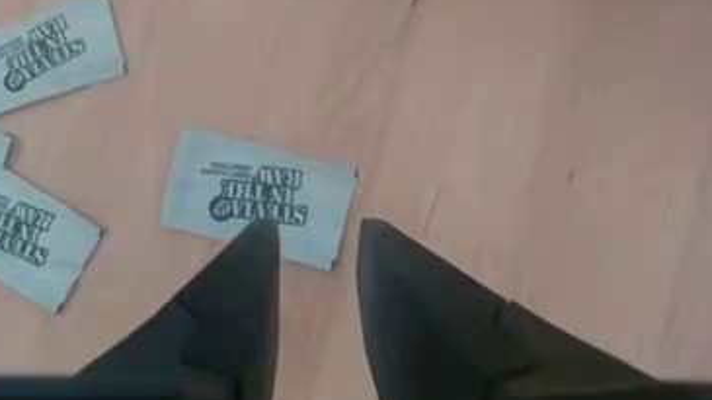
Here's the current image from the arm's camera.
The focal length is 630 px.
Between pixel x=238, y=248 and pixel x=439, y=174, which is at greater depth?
Pixel x=439, y=174
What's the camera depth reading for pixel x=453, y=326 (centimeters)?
About 7.3 centimetres
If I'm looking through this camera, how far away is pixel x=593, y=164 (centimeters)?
About 21.6 centimetres
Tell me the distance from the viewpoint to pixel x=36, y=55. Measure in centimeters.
About 21.7 centimetres
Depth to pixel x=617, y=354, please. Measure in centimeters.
About 21.2 centimetres
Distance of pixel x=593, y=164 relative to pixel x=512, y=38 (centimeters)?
About 4.9 centimetres
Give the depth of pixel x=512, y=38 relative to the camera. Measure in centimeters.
About 21.9 centimetres
